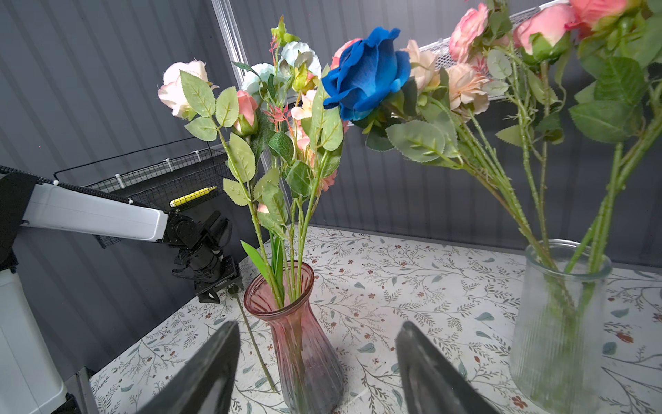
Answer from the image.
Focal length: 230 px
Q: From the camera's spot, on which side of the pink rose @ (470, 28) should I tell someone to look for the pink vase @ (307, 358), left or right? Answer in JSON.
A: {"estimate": "left"}
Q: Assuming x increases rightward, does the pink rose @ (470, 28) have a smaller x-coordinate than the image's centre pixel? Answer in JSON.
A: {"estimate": "no"}
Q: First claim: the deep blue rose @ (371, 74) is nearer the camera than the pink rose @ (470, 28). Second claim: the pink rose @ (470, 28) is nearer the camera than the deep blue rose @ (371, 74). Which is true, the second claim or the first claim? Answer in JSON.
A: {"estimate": "the first claim"}
